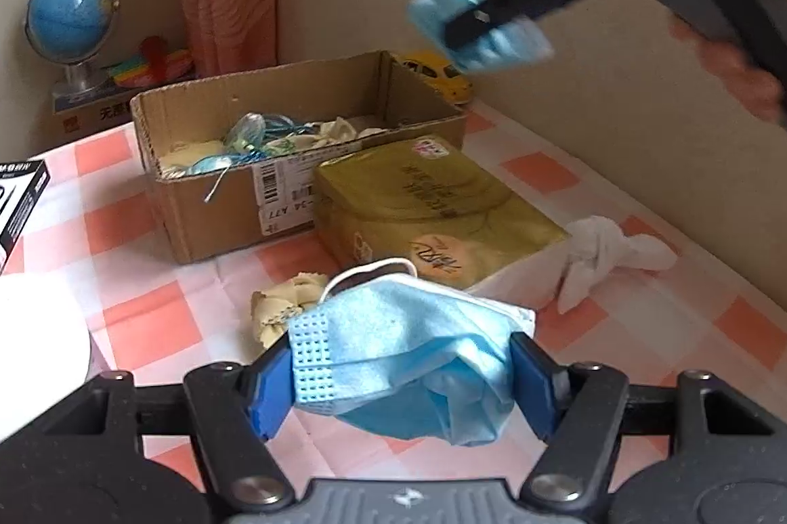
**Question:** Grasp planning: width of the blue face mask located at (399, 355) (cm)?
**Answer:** Roughly 6.1 centimeters.

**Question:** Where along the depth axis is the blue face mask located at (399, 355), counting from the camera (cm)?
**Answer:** It's roughly 12.8 centimeters from the lens.

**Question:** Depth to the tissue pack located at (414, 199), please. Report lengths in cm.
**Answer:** Approximately 28.4 centimeters.

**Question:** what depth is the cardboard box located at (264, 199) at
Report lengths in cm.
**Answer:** About 31.2 centimeters.

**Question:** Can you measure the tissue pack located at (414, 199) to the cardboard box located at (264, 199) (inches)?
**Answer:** ~3.9 inches

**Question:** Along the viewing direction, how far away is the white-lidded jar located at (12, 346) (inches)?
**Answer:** Roughly 6.6 inches from the viewpoint.

